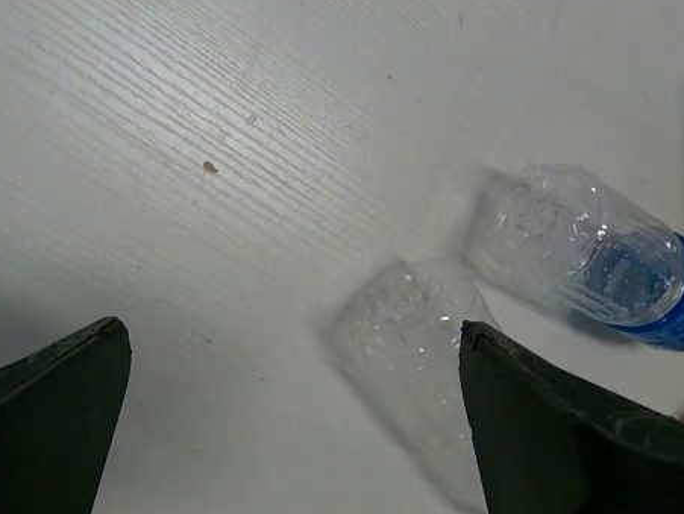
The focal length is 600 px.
Distance from camera: which is greater, the point at (146, 464) or the point at (589, 167)?
[A] the point at (589, 167)
[B] the point at (146, 464)

A

Distance from camera: which is greater, the point at (481, 369) or the point at (231, 202)?
[A] the point at (481, 369)
[B] the point at (231, 202)

B

Distance from camera: which is greater, the point at (393, 173) or the point at (220, 102)?
[A] the point at (393, 173)
[B] the point at (220, 102)

A

